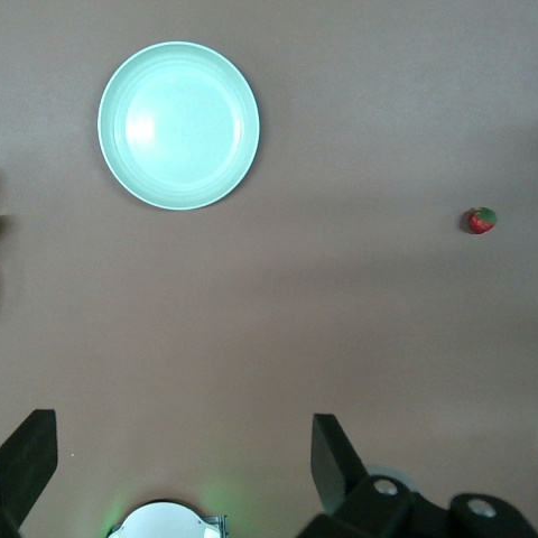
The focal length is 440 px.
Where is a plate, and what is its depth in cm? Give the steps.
Pixel: (179, 129)
Endpoints: (120, 66), (237, 184)
Size in pixels = √((237 − 120)² + (184 − 66)²) = 166 px
Physical size ≈ 19.9 cm
Distance = focal length × physical size / size in pixels = 440 × 19.9 / 166 = 52.7 cm
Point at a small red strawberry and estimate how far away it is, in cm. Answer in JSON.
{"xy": [481, 219], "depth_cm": 56.9}
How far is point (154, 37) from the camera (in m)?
0.53
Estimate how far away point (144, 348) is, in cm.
63.5
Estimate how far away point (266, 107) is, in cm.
55.5
